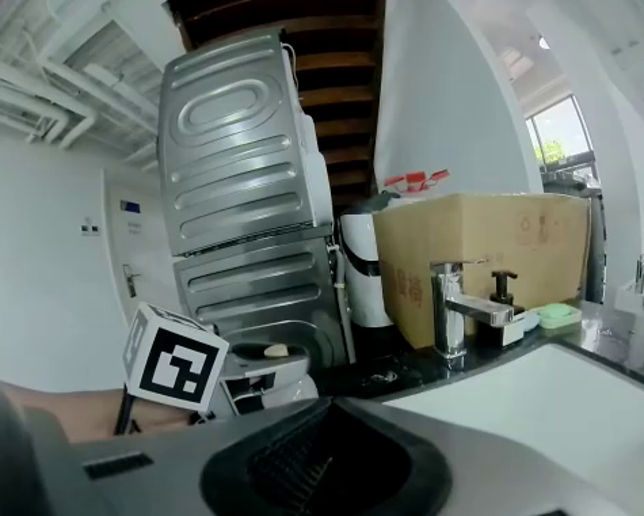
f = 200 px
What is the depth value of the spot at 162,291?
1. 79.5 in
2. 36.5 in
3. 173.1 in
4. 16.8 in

1

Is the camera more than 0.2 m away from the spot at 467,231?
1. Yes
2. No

1

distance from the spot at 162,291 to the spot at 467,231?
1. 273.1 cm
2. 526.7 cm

1

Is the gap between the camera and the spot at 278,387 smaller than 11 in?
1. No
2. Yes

2

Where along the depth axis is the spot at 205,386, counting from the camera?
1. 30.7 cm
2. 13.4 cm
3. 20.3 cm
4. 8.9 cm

2

